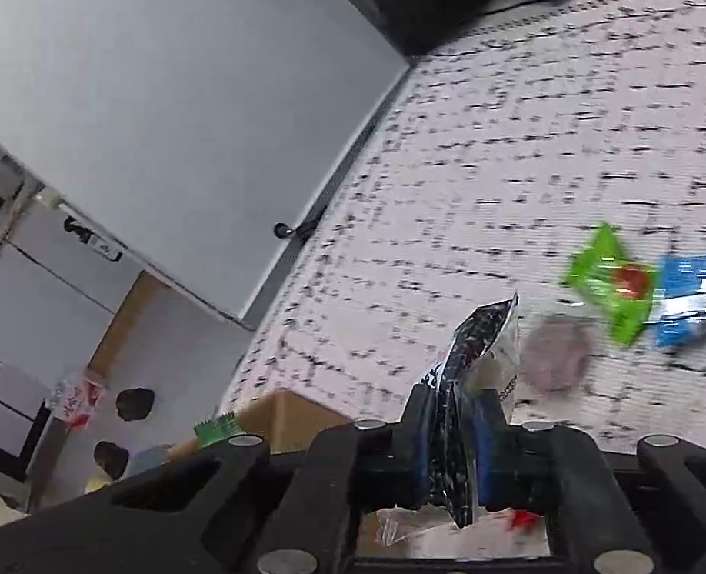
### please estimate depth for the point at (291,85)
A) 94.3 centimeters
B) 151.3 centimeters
B) 151.3 centimeters

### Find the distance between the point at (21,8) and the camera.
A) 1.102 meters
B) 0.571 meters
A) 1.102 meters

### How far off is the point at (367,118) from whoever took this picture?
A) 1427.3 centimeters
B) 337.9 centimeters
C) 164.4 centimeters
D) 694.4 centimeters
C) 164.4 centimeters

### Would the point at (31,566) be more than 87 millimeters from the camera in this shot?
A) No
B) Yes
A) No

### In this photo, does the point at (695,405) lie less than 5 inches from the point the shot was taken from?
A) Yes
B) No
B) No

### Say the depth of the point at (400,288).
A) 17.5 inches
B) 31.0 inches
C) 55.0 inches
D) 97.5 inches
A) 17.5 inches

